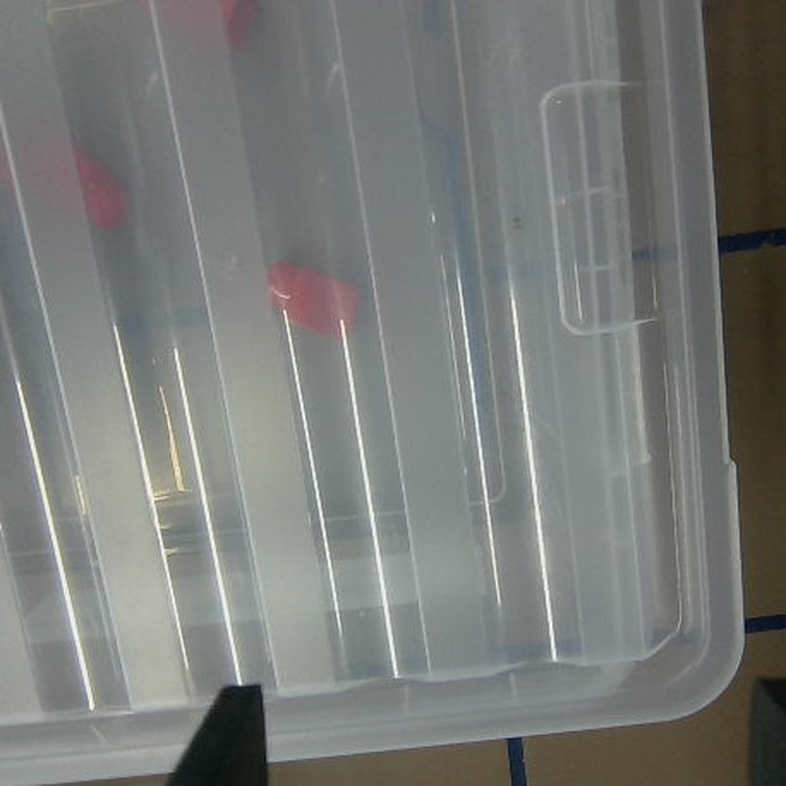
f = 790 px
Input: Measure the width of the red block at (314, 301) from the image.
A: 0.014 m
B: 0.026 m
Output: B
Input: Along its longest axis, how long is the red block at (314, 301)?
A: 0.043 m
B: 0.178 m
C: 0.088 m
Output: A
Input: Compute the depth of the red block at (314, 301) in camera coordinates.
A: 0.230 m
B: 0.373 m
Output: B
